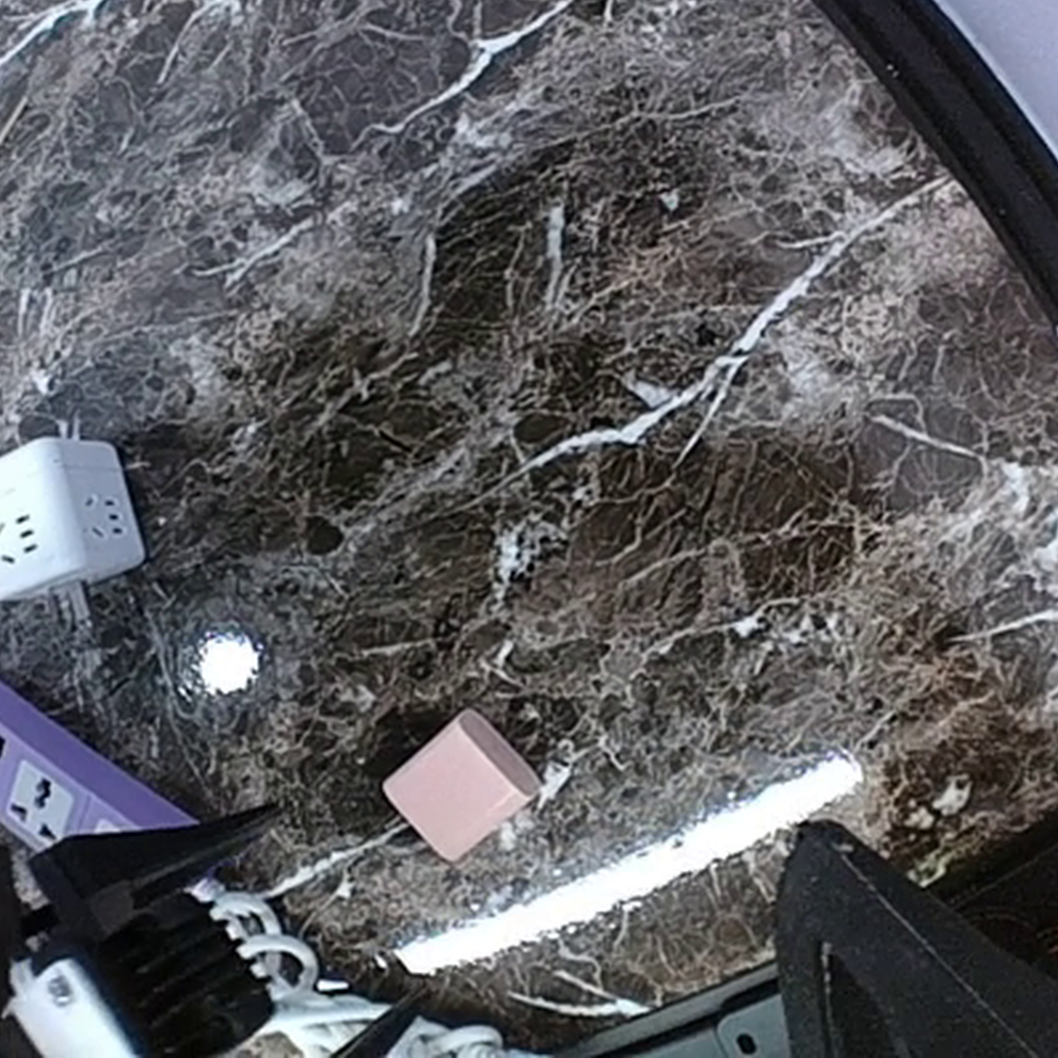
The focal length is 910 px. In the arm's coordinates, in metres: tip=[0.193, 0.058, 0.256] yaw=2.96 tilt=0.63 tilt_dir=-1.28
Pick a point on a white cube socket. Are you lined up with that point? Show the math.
White cube socket: pixel (51, 511)
Spot straight below the gripper: (610, 626)
Gap right in the image ~ -0.213 m
Gap up in the image ~ 0.044 m
Image right, in the arm's axes = (cos(yaw), sin(yaw)) = (cos(2.96), sin(2.96)) = (-0.984, 0.181)
Image up, in the arm's axes = (-sin(yaw), cos(yaw)) = (-0.181, -0.984)
Move = gap right * image right + gap up * image up = -0.213 * (-0.984, 0.181) + 0.044 * (-0.181, -0.984) = (0.202, -0.082) m
New position = tip + move = (0.193, 0.058) + (0.202, -0.082) = (0.395, -0.024) m
Distance to move = sqrt(0.202**2 + (-0.082)**2) = 0.218 m
Lined up (within 0.02 m)? 0.218 >= 0.02, so no
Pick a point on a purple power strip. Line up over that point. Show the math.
Purple power strip: pixel (43, 785)
Spot straight below the gripper: (610, 626)
Gap right in the image ~ -0.246 m
Gap up in the image ~ -0.082 m
Image right, in the arm's axes = (cos(yaw), sin(yaw)) = (cos(2.96), sin(2.96)) = (-0.984, 0.181)
Image up, in the arm's axes = (-sin(yaw), cos(yaw)) = (-0.181, -0.984)
Move = gap right * image right + gap up * image up = -0.246 * (-0.984, 0.181) + (-0.082) * (-0.181, -0.984) = (0.257, 0.036) m
New position = tip + move = (0.193, 0.058) + (0.257, 0.036) = (0.450, 0.094) m
Distance to move = sqrt(0.257**2 + 0.036**2) = 0.260 m
Lined up before the move (within 0.02 m)? 0.260 >= 0.02, so no
